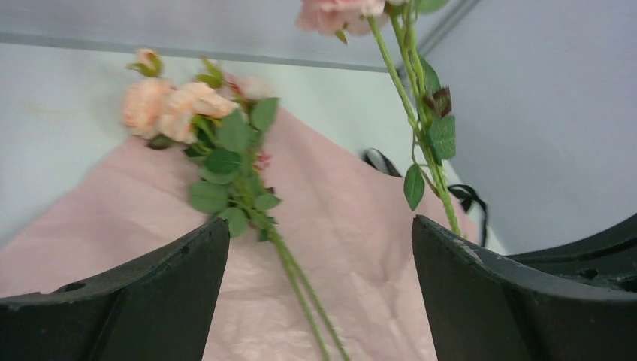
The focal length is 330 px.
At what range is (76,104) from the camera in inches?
13.71

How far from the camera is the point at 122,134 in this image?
35.7 cm

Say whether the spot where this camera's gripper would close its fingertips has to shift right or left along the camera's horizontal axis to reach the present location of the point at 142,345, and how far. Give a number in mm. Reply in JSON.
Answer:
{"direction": "left", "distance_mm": 42}

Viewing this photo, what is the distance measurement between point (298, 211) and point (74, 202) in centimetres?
23.7

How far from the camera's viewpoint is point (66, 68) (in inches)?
14.26

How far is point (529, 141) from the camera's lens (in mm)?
648

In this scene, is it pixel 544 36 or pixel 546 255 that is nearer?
pixel 546 255

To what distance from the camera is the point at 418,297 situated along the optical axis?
1.486 ft

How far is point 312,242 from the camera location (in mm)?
414

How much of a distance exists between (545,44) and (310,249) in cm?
58.5

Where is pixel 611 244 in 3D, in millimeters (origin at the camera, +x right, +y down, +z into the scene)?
(180, 39, 201)

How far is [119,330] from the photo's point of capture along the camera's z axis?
0.225 feet

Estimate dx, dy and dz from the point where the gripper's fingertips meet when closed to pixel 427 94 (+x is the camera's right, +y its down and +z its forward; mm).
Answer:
(69, -75, 61)

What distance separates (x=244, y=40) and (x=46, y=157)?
1.073 feet

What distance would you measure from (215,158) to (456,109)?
0.595 m

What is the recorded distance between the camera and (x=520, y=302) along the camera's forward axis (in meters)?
0.067

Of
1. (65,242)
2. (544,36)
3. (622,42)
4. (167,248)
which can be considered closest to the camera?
(167,248)

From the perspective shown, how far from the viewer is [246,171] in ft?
1.252

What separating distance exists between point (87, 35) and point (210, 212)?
0.906ft

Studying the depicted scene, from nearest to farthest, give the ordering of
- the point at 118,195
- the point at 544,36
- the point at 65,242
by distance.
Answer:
the point at 65,242 < the point at 118,195 < the point at 544,36

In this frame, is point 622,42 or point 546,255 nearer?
point 546,255

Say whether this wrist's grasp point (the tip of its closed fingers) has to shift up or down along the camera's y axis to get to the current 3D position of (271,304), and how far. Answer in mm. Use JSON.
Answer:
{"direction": "down", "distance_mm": 113}

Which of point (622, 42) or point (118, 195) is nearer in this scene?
point (118, 195)

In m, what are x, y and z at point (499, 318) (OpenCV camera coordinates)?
(0.041, 0.032, 0.075)

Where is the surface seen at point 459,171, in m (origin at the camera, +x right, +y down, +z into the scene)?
(0.322, -0.023, 0.768)

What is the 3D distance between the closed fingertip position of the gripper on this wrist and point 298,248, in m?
0.259

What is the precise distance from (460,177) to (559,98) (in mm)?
249
